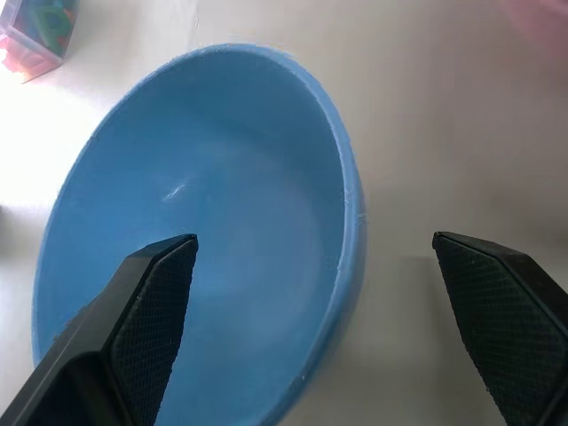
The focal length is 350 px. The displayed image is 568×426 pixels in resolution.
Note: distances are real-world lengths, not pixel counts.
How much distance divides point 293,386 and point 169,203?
11.0 cm

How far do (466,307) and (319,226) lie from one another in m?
0.06

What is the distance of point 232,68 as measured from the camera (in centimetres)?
12.1

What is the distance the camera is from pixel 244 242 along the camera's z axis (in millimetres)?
144

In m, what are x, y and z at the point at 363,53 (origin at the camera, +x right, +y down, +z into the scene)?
(0.034, -0.068, 0.149)

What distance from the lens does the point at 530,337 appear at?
0.06 metres

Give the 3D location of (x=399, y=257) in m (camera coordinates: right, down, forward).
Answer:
(0.037, 0.014, 0.111)

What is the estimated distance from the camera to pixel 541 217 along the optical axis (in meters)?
0.10

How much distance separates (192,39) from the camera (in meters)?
0.22

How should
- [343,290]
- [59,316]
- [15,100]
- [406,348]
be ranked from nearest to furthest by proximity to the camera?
1. [343,290]
2. [406,348]
3. [59,316]
4. [15,100]

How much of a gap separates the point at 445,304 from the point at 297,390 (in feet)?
0.17

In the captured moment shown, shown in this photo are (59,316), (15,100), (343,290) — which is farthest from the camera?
(15,100)

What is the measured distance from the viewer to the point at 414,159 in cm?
12.2

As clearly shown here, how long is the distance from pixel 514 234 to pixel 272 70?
0.09 metres

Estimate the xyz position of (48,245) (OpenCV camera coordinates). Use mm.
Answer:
(-94, 13, 138)

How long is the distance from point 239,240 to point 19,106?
0.33m

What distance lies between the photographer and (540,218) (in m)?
0.10

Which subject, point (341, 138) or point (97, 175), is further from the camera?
point (97, 175)

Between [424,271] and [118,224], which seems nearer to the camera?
[424,271]

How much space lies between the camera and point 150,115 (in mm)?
144

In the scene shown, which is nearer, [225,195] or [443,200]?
[443,200]

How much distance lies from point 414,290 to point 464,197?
0.113ft

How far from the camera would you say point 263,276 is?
0.13m
